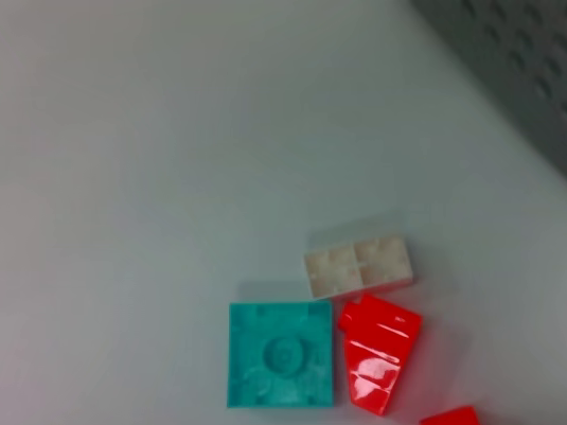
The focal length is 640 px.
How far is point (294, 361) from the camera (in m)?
0.19
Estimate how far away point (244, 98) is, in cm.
22.4
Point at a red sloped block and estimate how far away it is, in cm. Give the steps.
Position in the image: (376, 351)
Opposite edges: (349, 395), (389, 302)
Size in the image = √((389 - 349)² + (395 - 302)²) = 101 px
Physical size ≈ 2.9 cm
Depth = focal length × physical size / size in the image = 640 × 2.9 / 101 = 18.4 cm
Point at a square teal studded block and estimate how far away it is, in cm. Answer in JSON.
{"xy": [279, 353], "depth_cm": 19.3}
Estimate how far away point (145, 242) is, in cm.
21.5
